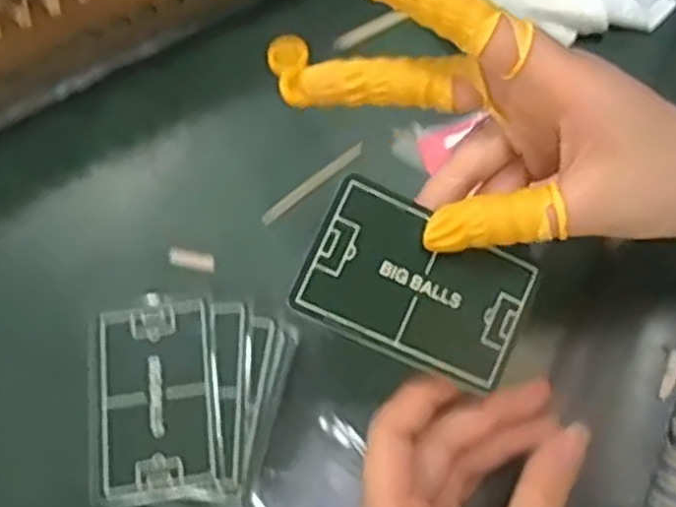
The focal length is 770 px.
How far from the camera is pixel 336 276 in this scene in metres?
0.278

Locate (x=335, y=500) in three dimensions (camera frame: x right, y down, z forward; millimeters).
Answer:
(1, 108, 347)

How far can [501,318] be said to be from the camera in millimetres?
287

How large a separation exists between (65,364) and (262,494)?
120 mm

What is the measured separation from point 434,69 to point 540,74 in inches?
1.56

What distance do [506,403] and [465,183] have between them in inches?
3.53

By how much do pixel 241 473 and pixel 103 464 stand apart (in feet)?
0.200

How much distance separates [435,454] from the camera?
0.296m

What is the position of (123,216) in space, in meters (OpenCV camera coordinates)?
(-0.109, -0.021, 0.411)

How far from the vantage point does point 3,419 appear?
1.262ft

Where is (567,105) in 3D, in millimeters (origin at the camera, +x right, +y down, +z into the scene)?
(78, -50, 250)

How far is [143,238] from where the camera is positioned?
1.319ft

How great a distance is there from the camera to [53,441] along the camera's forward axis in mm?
381

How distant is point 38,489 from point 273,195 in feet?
0.565

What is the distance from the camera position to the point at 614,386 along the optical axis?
368mm

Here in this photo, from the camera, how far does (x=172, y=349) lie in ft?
1.215

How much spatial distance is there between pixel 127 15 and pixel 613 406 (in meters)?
0.302

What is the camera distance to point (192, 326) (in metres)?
0.373
